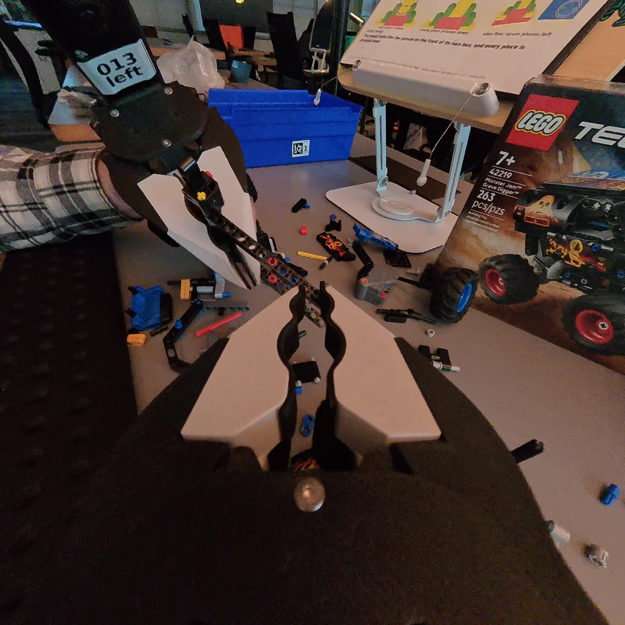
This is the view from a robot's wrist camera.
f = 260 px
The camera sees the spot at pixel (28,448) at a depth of 15.8 cm.
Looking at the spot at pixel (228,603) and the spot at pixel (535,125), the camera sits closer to the spot at pixel (228,603).
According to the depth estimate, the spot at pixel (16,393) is 18.0 cm from the camera.
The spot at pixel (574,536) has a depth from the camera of 16.3 cm.
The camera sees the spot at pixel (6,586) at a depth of 11.9 cm.
